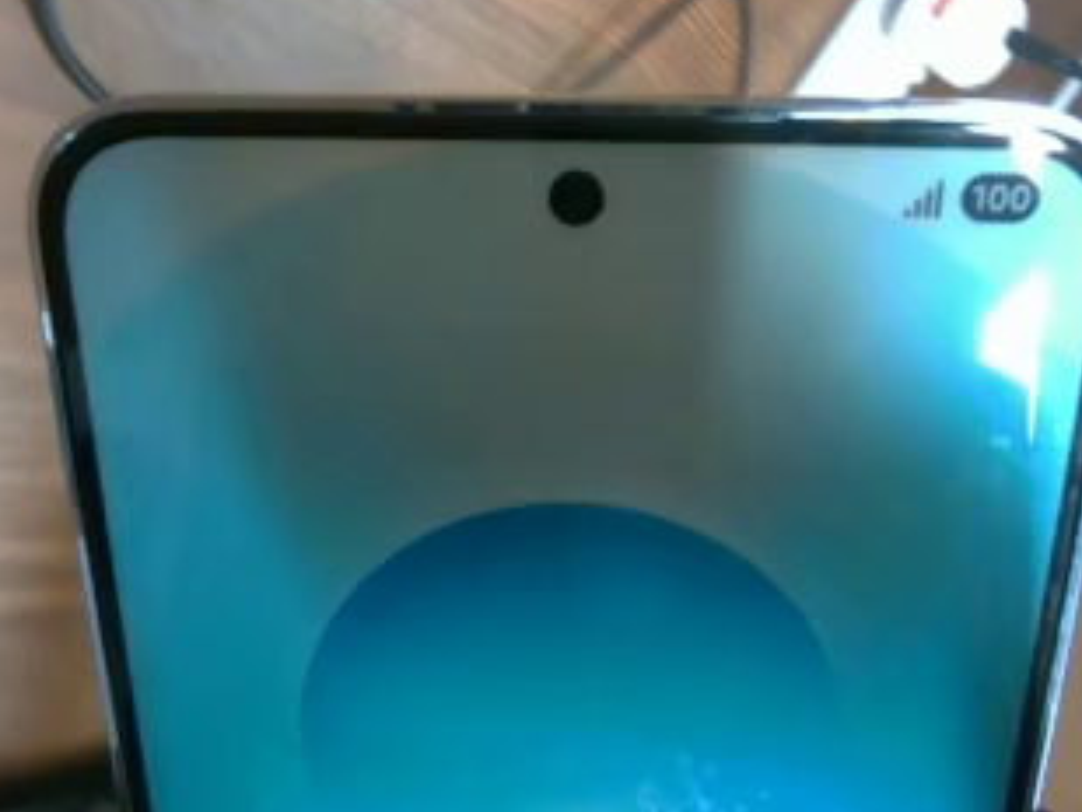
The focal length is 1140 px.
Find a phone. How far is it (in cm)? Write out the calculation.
Location: (586, 400)
Edges: (92, 598), (1073, 598)
Size in pixels = 1073 - 92 = 981 px
Physical size: about 6.9 cm
Distance = focal length * physical size / size in pixels = 1140 * 6.9 / 981 = 8.0 cm
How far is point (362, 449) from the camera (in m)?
0.077
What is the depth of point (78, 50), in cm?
27.6
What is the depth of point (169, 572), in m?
0.079
